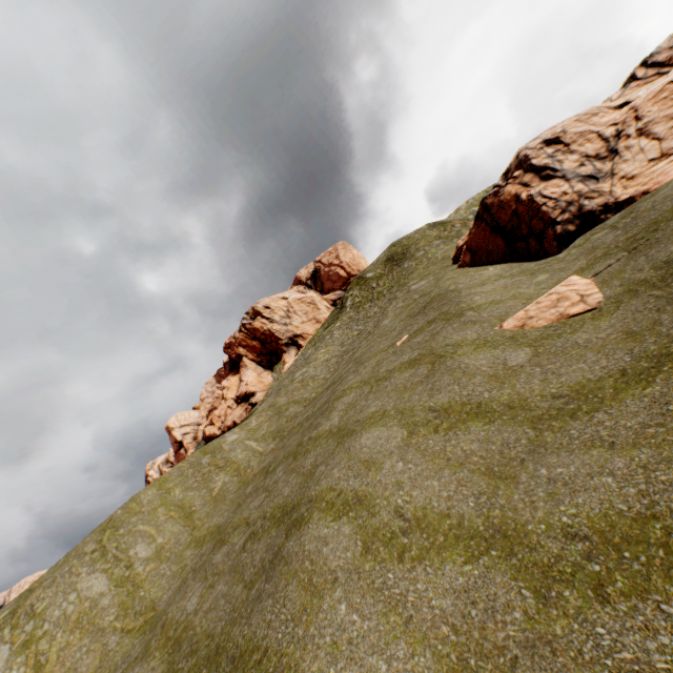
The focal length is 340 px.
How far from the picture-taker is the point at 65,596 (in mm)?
13617

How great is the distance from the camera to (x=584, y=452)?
228 inches

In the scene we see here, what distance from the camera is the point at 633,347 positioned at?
6.93 meters

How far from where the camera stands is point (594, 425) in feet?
20.0

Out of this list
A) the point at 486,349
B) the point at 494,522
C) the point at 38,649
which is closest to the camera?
the point at 494,522

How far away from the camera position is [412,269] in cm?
3391

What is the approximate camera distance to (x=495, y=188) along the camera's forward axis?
22.2 m

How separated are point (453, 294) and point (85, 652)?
805 inches

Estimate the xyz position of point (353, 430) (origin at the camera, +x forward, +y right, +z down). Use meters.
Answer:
(11.36, 0.59, 3.18)

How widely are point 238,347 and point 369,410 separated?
41687 mm

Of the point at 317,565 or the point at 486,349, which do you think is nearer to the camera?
the point at 317,565

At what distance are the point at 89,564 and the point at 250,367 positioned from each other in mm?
33687

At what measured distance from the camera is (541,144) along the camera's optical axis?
62.2ft

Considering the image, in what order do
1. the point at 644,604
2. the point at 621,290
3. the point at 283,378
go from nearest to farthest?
the point at 644,604
the point at 621,290
the point at 283,378

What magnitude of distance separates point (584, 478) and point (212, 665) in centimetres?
820

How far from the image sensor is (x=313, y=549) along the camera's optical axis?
7367mm

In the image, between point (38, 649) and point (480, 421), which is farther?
point (38, 649)

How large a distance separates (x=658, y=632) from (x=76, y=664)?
16.5 metres

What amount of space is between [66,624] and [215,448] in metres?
10.1

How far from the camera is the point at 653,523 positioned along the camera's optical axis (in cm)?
423

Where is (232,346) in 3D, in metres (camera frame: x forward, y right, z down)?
(52.00, -16.01, 1.54)

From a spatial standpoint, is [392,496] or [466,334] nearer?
[392,496]

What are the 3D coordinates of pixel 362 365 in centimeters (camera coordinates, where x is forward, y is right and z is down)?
(1838, 141, 158)
